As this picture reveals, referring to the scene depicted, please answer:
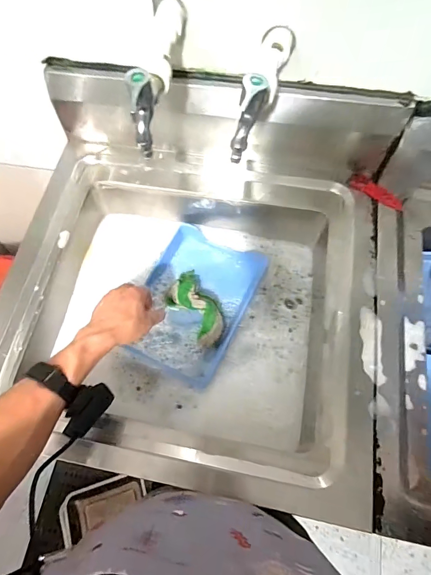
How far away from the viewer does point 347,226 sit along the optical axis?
25.02 inches

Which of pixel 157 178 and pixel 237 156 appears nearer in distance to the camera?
pixel 237 156

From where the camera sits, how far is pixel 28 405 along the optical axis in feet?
1.176

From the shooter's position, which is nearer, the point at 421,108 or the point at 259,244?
the point at 421,108

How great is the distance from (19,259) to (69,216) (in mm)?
121

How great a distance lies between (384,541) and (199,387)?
1110mm

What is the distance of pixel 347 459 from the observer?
46.9 cm

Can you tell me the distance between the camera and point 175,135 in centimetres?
69.2

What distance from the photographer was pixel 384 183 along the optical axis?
26.99 inches

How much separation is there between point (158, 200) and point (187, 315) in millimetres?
234

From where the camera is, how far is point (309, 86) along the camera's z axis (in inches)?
23.28

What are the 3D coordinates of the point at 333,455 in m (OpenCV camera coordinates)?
(0.159, 0.228, 0.473)

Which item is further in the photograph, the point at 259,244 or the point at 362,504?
the point at 259,244

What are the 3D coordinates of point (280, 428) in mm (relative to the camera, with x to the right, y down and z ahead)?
(108, 237, 580)

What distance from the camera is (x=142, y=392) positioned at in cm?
61.1

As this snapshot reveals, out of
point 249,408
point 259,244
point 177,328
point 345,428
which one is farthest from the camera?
point 259,244

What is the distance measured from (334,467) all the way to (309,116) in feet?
2.290

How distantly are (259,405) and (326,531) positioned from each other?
0.965 metres

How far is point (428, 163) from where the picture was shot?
0.652 meters

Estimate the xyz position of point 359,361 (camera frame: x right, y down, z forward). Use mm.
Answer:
(208, 109, 522)

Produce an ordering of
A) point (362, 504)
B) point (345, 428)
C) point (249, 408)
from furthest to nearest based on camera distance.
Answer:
point (249, 408) > point (345, 428) > point (362, 504)

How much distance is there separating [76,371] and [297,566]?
0.297m

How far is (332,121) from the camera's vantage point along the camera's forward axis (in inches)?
31.26
